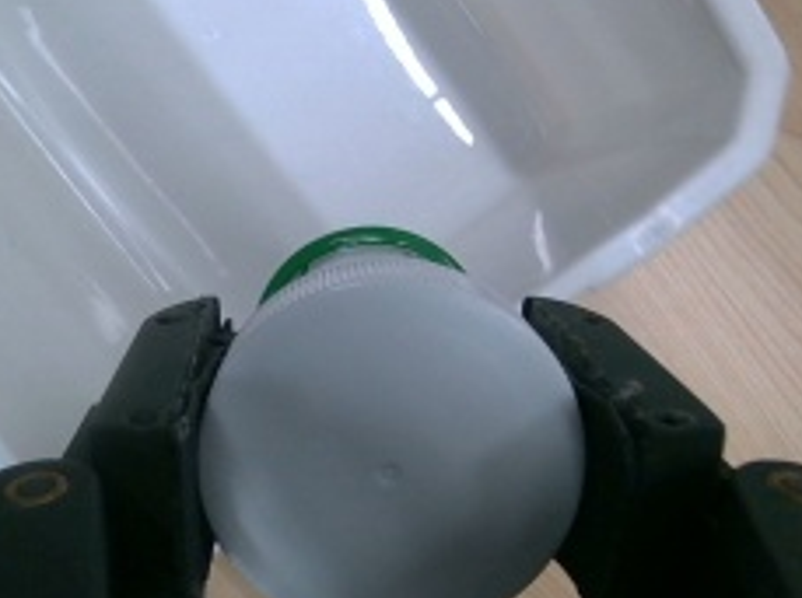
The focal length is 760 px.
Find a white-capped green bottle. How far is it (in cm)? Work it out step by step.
Pixel: (390, 449)
Edges: (263, 591), (506, 306)
Size in the image = sqrt((506 - 263)^2 + (591 - 306)^2) = 375 px
Real size ≈ 4.0 cm
Distance from the camera = focal length * real size / size in the image = 760 * 4.0 / 375 = 8.1 cm
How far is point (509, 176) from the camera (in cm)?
26.7
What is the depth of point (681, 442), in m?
0.07
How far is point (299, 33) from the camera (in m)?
0.26
